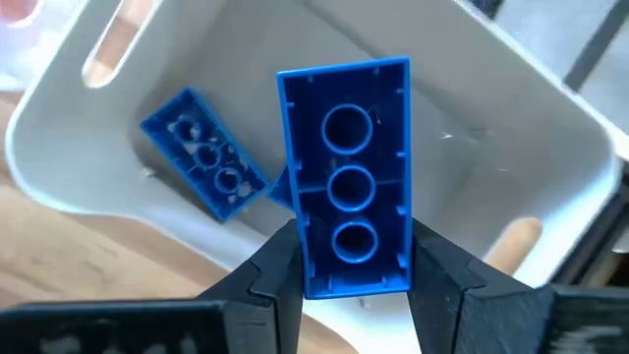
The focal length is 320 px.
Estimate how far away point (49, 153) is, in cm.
11.4
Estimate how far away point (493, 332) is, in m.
0.052
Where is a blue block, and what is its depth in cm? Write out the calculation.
Pixel: (184, 128)
Opposite edges: (165, 105), (248, 203)
Apparent size = sqrt((248 - 165)^2 + (203 - 105)^2) = 128 px
Real size ≈ 6.4 cm
Distance from the camera = focal length * real size / apparent size = 320 * 6.4 / 128 = 16.0 cm
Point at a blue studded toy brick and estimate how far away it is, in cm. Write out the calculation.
Pixel: (344, 101)
Opposite edges: (342, 65), (368, 293)
Apparent size = sqrt((368 - 342)^2 + (293 - 65)^2) = 229 px
Real size ≈ 6.1 cm
Distance from the camera = focal length * real size / apparent size = 320 * 6.1 / 229 = 8.5 cm
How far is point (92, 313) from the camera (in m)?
0.035
